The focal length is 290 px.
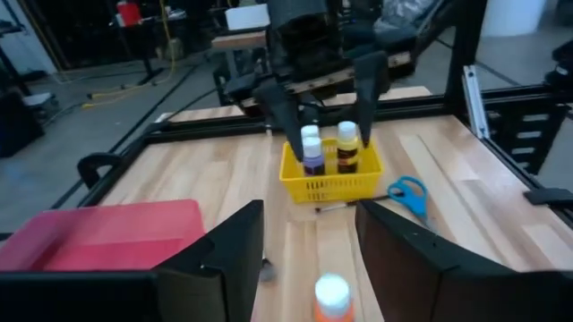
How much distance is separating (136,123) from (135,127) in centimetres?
12.7

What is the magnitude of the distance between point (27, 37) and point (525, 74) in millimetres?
6115

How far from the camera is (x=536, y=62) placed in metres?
2.834

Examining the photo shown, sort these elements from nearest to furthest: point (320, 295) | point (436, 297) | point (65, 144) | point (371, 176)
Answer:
1. point (436, 297)
2. point (320, 295)
3. point (371, 176)
4. point (65, 144)

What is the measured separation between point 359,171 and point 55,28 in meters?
5.677

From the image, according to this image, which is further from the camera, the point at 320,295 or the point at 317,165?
the point at 317,165

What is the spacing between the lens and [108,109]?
11.542 feet

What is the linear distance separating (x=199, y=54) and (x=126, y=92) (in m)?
1.333

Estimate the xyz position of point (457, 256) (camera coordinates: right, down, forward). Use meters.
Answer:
(0.038, 0.021, 0.064)

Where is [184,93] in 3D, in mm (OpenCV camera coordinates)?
(-1290, -878, 3604)

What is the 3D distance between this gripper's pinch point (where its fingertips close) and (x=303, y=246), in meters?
0.303

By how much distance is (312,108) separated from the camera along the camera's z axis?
2.187 feet

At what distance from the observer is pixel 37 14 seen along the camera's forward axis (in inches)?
164.55

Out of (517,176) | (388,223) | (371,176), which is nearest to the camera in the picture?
(388,223)

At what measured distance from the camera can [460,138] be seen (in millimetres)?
564

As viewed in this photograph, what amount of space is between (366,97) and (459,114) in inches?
19.36

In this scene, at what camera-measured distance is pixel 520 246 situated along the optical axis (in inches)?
13.84

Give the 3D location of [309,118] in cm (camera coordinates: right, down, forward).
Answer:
(4.8, -10.3, 66.0)

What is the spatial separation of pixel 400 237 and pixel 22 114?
4.080 meters

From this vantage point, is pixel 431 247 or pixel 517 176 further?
pixel 517 176

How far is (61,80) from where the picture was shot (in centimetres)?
453.2

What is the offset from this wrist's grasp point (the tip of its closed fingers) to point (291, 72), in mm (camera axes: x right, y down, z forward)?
(-7, -109, 176)

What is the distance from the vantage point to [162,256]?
1.354 ft

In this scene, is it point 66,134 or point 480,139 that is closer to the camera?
point 480,139

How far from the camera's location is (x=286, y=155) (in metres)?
0.490

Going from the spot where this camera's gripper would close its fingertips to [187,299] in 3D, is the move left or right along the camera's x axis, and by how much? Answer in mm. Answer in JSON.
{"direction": "left", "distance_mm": 24}

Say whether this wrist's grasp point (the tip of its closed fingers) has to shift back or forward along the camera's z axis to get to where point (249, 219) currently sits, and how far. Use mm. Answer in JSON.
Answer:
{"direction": "back", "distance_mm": 24}
